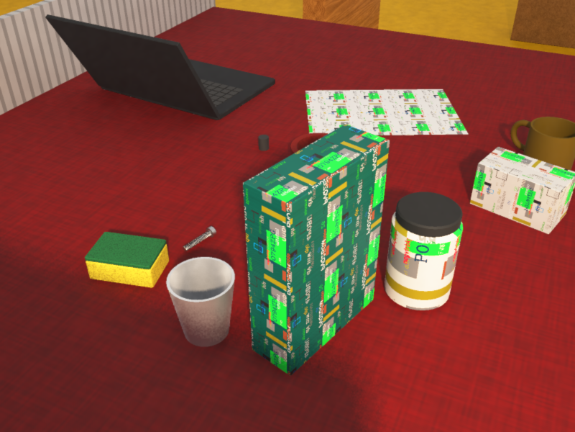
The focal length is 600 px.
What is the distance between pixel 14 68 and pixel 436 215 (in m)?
0.94

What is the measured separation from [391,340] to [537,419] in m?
0.17

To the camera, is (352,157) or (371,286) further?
(371,286)

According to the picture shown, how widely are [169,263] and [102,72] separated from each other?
59.2 cm

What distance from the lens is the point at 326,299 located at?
64.8cm

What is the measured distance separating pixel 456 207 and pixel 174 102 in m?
0.69

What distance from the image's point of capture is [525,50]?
1481 mm

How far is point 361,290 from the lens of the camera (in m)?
0.71

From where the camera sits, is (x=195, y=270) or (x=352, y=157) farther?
(x=195, y=270)

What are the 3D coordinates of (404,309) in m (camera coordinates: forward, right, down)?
(0.735, 0.144, 0.116)

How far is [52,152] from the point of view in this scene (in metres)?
1.07

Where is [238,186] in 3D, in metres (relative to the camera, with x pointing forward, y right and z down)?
(0.971, -0.079, -0.049)

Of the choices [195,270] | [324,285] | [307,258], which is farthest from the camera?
[195,270]

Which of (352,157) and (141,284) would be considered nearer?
(352,157)

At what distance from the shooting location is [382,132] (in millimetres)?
1125

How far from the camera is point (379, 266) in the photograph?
0.80 metres

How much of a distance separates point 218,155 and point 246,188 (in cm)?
51.6

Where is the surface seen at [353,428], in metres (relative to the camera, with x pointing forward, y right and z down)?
(0.598, 0.067, 0.212)

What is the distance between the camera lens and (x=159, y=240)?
793 millimetres

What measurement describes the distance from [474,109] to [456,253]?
1.970ft

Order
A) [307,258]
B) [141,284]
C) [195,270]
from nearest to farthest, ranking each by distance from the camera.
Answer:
[307,258]
[195,270]
[141,284]

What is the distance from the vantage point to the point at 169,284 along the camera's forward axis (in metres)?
0.65

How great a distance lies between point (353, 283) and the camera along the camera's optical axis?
685 mm
